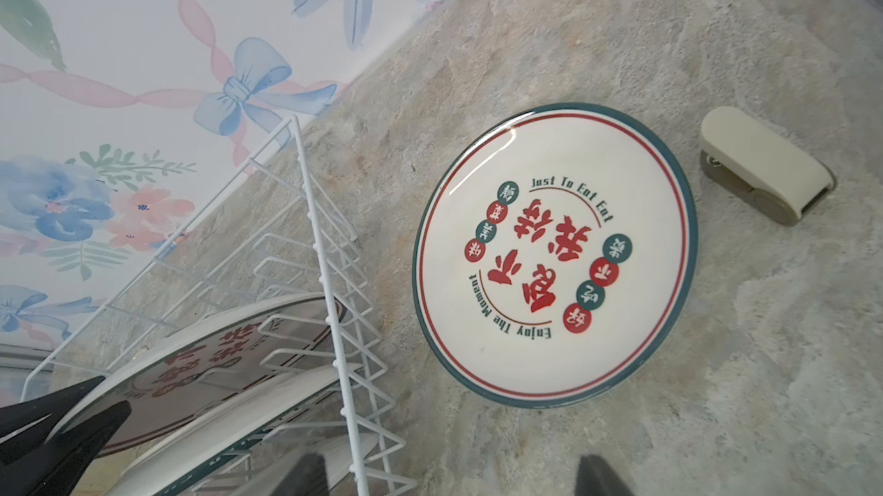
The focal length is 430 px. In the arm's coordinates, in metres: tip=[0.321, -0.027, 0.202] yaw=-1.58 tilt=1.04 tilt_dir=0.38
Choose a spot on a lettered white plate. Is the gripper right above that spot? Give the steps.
Lettered white plate: pixel (557, 228)
Going straight down, the gripper lands at: (631, 464)
Error right in the picture ~ -0.022 m
Error up in the picture ~ 0.140 m
Picture right, in the arm's axes = (cos(yaw), sin(yaw)) = (cos(-1.58), sin(-1.58)) = (-0.009, -1.000)
Picture up, in the arm's axes = (-sin(yaw), cos(yaw)) = (1.000, -0.009)
Move = error right * picture right + error up * picture up = -0.022 * (-0.009, -1.000) + 0.140 * (1.000, -0.009) = (0.140, 0.021) m
New position = tip + move = (0.321, -0.027) + (0.140, 0.021) = (0.461, -0.006) m
Distance to move = sqrt(0.140**2 + 0.021**2) = 0.142 m
Lined up (within 0.02 m)? 0.142 >= 0.02, so no
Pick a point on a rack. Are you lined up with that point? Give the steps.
Rack: pixel (297, 253)
Going straight down, the gripper lands at: (631, 464)
Error right in the picture ~ -0.314 m
Error up in the picture ~ 0.196 m
Picture right, in the arm's axes = (cos(yaw), sin(yaw)) = (cos(-1.58), sin(-1.58)) = (-0.009, -1.000)
Picture up, in the arm's axes = (-sin(yaw), cos(yaw)) = (1.000, -0.009)
Move = error right * picture right + error up * picture up = -0.314 * (-0.009, -1.000) + 0.196 * (1.000, -0.009) = (0.199, 0.312) m
New position = tip + move = (0.321, -0.027) + (0.199, 0.312) = (0.520, 0.285) m
Distance to move = sqrt(0.199**2 + 0.312**2) = 0.370 m
Lined up (within 0.02 m)? 0.370 >= 0.02, so no
